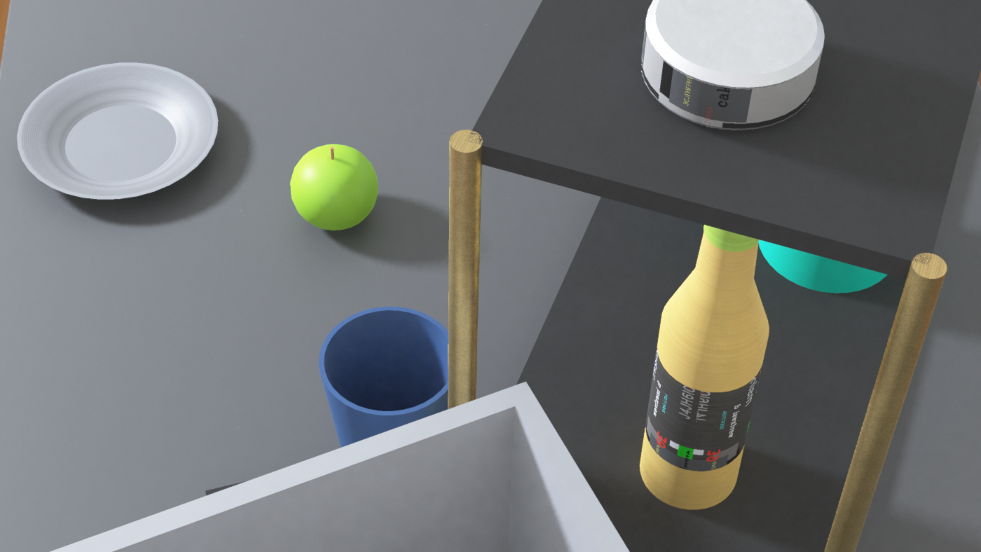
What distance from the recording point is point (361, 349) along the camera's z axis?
1.047 m

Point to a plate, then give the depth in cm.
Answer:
(117,130), 127.2 cm

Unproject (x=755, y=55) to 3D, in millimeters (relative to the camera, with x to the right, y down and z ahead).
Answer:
(123, -103, 812)

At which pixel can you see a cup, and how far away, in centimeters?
(384, 371), 106.6 centimeters

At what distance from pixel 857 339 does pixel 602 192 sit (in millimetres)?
390

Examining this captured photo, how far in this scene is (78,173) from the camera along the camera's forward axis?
1.240 m

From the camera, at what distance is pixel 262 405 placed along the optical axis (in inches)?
43.80

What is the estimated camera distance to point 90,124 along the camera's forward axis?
50.22 inches

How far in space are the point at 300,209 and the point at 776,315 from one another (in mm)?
330

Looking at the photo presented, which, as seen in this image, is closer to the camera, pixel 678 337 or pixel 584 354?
pixel 678 337

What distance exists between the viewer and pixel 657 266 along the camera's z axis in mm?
1183

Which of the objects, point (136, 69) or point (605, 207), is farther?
point (136, 69)

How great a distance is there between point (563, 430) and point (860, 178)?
338 millimetres

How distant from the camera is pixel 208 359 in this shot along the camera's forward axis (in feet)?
3.728

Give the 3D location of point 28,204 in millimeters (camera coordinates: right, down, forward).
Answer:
(-325, -51, 1226)

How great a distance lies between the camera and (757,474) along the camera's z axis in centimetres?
107.0

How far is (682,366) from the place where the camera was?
95.9 cm

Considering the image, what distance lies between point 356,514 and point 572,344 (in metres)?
0.270

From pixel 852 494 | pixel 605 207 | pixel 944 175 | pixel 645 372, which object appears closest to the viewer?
pixel 944 175
